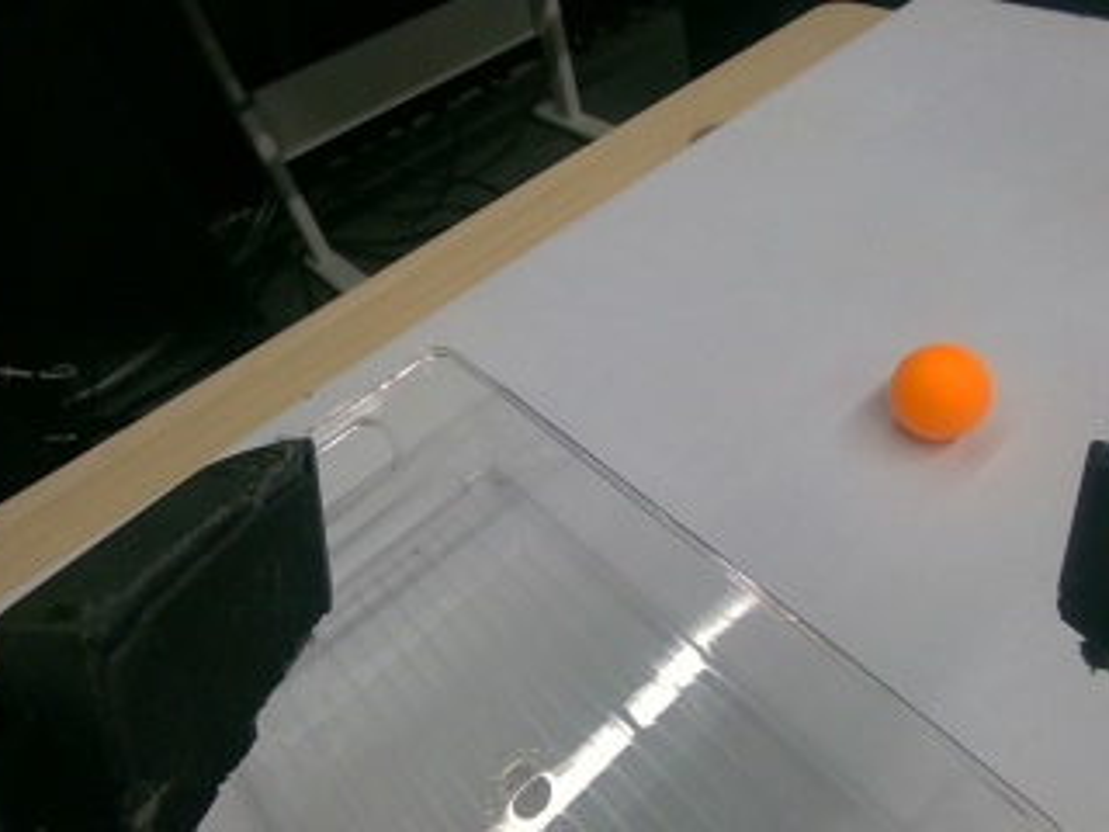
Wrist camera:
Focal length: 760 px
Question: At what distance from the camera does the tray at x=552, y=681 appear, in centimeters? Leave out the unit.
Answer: 28.5

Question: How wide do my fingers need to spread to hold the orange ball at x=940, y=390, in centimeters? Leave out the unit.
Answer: 3.9

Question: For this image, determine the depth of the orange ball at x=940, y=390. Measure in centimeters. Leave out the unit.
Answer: 30.5

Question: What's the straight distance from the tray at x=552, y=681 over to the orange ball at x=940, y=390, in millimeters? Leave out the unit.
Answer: 192

